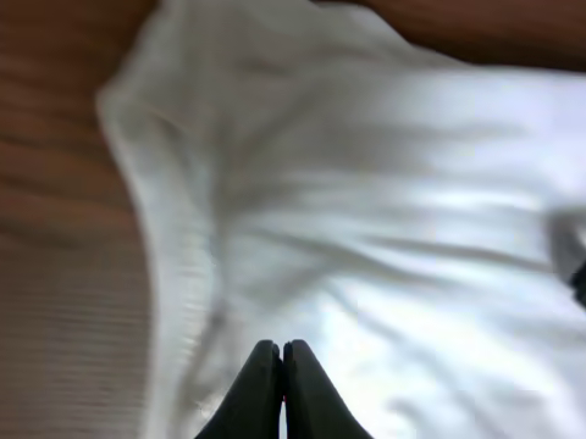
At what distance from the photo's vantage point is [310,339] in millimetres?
179

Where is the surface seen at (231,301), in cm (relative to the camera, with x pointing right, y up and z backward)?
(-2.6, -3.5, -16.6)

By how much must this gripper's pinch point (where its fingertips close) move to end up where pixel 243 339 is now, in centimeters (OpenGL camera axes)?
(-1.8, -1.8, -7.4)

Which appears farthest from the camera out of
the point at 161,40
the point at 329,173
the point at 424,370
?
the point at 424,370

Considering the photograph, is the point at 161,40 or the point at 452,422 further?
the point at 452,422

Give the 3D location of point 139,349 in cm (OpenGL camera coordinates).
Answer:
(-6.4, -5.4, -16.2)

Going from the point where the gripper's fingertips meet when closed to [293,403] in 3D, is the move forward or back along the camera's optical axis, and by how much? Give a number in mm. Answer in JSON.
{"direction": "back", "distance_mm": 26}

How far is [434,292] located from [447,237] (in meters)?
0.027

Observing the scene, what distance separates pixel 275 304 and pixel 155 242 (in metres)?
0.057

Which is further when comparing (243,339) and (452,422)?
(452,422)

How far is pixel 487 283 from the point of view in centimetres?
19.8

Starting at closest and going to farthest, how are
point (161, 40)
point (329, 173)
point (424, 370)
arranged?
point (161, 40), point (329, 173), point (424, 370)

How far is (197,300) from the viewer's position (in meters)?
0.163

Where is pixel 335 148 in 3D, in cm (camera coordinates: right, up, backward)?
(1.8, 3.1, -17.1)

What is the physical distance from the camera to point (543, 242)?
0.203 m

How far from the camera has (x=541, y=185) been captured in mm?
198

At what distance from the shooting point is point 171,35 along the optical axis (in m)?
0.151

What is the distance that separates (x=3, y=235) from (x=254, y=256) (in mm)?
95

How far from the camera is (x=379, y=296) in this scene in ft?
0.607

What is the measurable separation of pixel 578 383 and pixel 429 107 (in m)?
0.172

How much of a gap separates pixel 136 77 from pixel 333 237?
0.338 feet

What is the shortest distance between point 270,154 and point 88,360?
0.367 ft

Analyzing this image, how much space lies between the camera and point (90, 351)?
0.515ft

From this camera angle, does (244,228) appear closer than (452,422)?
Yes

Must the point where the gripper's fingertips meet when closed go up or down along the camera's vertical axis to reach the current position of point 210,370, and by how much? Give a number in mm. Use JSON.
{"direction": "down", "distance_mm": 30}

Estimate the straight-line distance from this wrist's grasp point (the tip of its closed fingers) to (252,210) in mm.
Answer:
80

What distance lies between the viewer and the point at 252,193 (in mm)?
164
